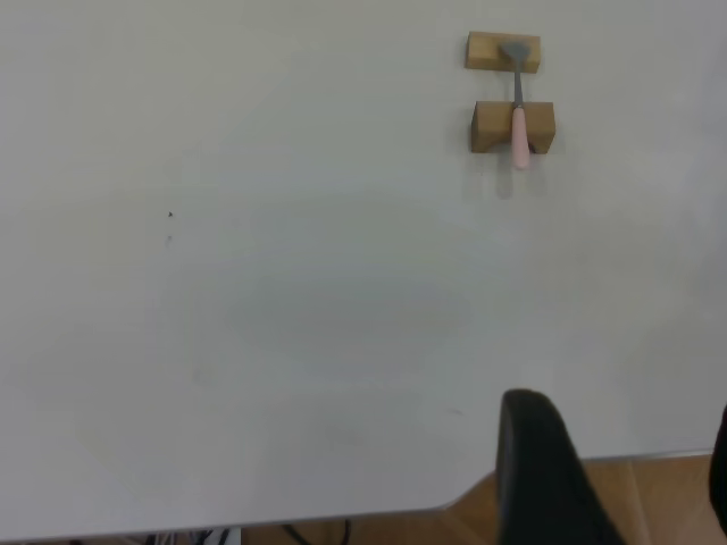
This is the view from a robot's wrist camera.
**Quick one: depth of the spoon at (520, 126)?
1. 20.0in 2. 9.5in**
1

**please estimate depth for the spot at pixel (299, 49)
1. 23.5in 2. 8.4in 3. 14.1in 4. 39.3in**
1

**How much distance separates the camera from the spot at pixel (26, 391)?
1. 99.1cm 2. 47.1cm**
2

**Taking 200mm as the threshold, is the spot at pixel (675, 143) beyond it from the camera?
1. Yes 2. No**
1

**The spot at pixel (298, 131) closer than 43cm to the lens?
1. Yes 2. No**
2

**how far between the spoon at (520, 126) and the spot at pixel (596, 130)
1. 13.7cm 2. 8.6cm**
2

